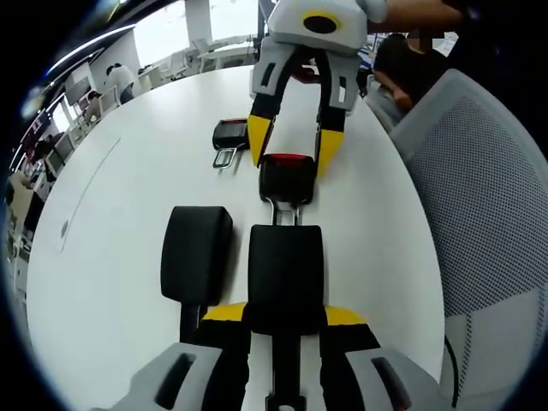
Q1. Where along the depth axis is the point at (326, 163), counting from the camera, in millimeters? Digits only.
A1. 164

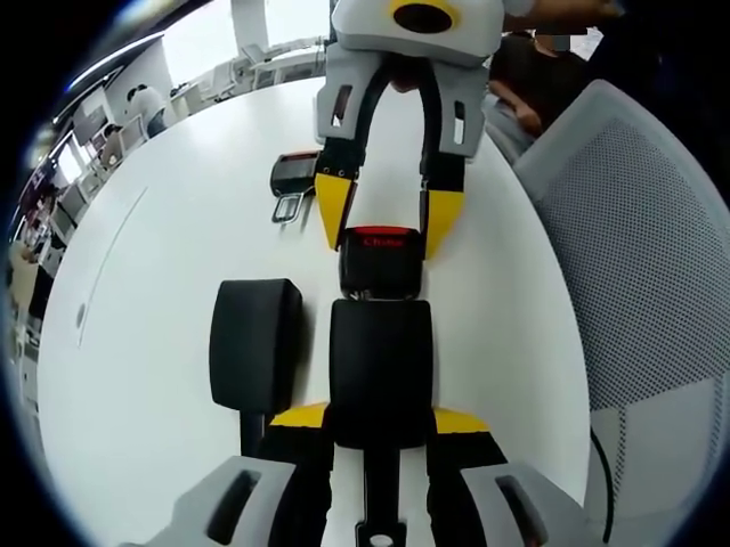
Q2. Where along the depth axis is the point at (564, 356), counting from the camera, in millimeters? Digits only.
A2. 141

